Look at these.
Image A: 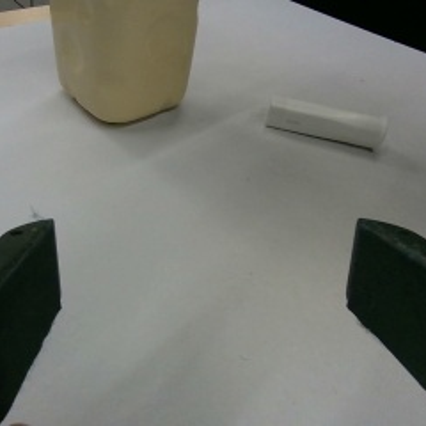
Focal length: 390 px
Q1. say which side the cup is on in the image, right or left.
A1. Left

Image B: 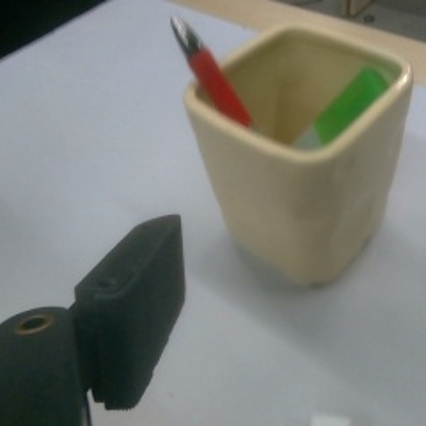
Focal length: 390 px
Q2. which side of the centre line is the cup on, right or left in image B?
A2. Right

